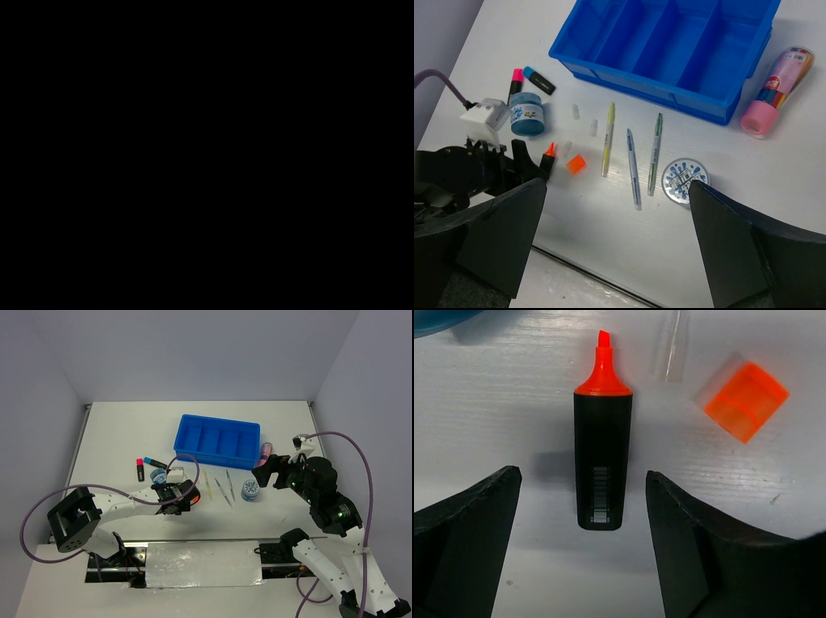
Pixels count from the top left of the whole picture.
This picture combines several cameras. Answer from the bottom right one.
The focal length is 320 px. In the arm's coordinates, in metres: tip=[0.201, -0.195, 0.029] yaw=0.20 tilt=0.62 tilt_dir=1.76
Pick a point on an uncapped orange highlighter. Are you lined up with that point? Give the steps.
Uncapped orange highlighter: pixel (603, 447)
Where the gripper would land, going straight down: (580, 472)
Offset right in the image ≈ 0.011 m
Offset up in the image ≈ 0.013 m
Image right, in the arm's axes = (cos(yaw), sin(yaw)) = (cos(0.20), sin(0.20)) = (0.980, 0.199)
Image up, in the arm's axes = (-sin(yaw), cos(yaw)) = (-0.199, 0.980)
Move = offset right · image right + offset up · image up = 0.011 · (0.980, 0.199) + 0.013 · (-0.199, 0.980) = (0.008, 0.015) m
Target = tip + move = (0.201, -0.195) + (0.008, 0.015) = (0.209, -0.180) m
Distance to move = √(0.008² + 0.015²) = 0.017 m
Lined up (within 0.02 m)? 0.017 < 0.02, so yes
